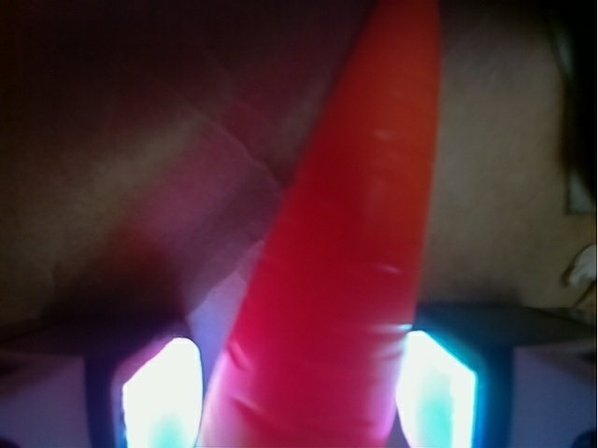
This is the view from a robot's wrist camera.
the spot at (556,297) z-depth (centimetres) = 7
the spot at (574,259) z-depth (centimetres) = 7
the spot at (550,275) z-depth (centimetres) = 7
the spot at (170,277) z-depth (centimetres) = 7
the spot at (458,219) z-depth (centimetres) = 6
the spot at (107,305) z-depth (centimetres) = 6
